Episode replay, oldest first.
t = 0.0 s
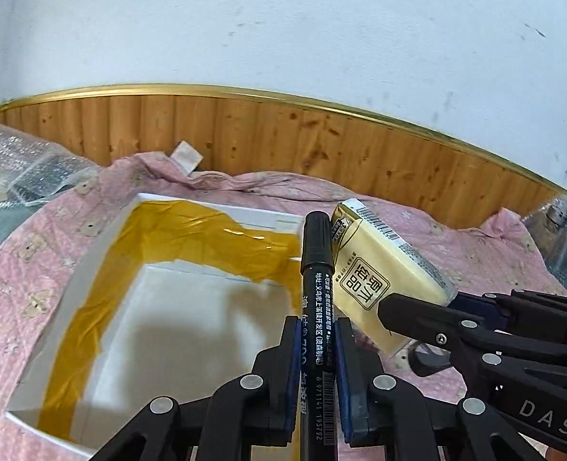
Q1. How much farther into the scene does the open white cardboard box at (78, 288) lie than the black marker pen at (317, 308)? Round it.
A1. Roughly 11 centimetres.

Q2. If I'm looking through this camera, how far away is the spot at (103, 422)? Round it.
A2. Roughly 21 centimetres.

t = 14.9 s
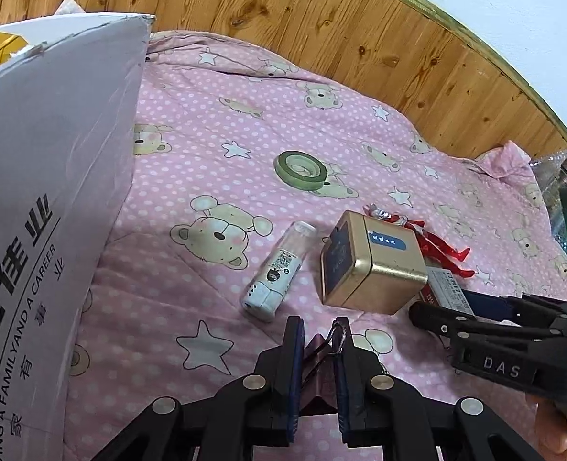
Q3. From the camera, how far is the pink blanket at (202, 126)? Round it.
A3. Roughly 27 centimetres.

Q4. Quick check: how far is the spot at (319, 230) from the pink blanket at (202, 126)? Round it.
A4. Roughly 16 centimetres.

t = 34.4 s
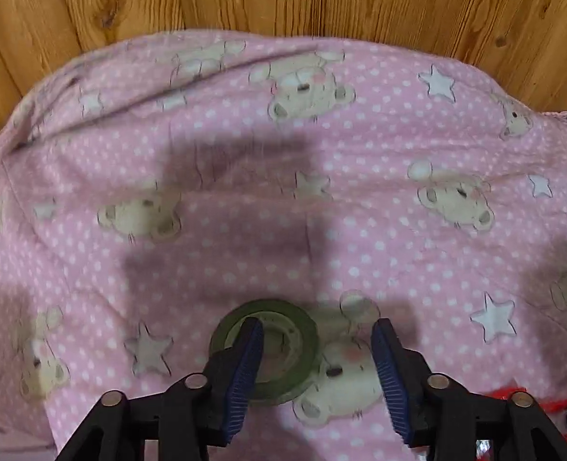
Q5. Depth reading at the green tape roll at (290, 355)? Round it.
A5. Roughly 12 centimetres.

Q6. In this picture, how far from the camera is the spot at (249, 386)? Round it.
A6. Roughly 9 centimetres.

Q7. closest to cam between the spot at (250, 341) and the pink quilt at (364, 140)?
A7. The spot at (250, 341).

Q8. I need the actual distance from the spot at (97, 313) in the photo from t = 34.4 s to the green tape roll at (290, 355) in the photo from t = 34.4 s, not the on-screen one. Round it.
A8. Roughly 11 centimetres.

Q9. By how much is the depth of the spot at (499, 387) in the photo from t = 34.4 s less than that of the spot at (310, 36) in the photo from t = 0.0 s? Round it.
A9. 39 centimetres.

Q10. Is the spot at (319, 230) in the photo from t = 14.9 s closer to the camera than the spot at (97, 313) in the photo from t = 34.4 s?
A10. No.

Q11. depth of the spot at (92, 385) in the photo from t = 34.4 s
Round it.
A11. Roughly 12 centimetres.

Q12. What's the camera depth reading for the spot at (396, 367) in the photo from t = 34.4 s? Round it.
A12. Roughly 8 centimetres.

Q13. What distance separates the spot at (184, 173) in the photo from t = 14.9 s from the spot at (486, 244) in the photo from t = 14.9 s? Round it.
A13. Roughly 35 centimetres.

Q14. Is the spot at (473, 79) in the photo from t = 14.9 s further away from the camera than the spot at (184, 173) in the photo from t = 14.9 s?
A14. Yes.

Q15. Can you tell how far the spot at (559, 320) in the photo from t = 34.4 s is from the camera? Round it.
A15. Roughly 11 centimetres.

